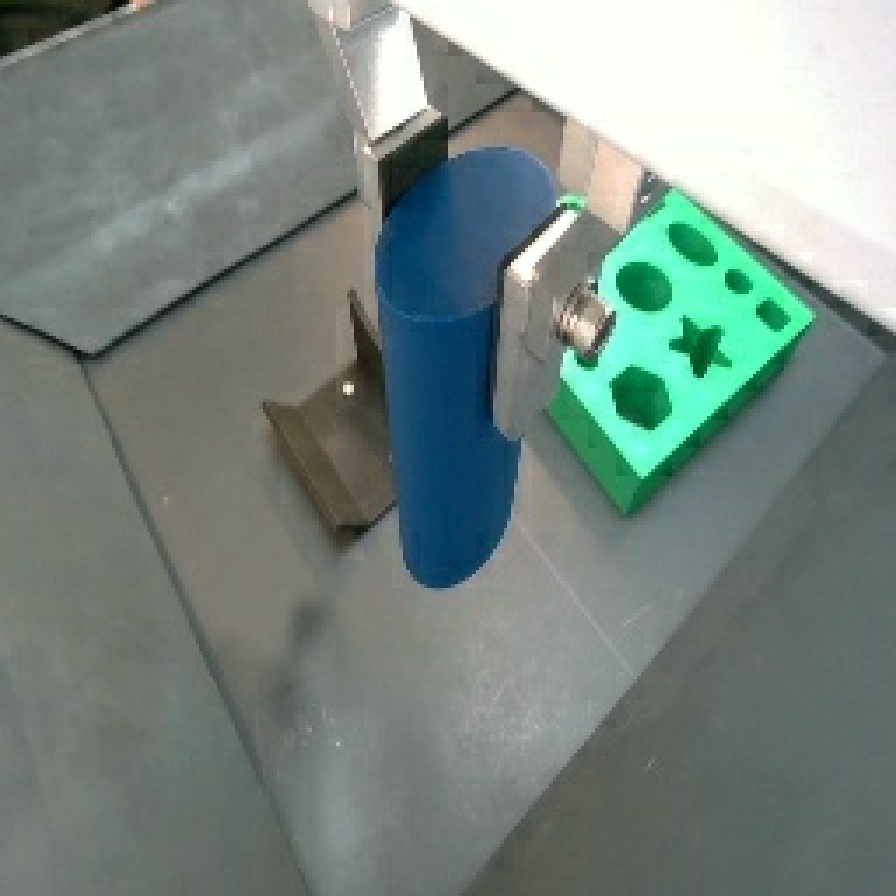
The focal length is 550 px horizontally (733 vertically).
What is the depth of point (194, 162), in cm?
57.9
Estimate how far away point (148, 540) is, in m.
0.451
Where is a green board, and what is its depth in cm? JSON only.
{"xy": [701, 323], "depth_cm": 49.5}
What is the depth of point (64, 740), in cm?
32.1
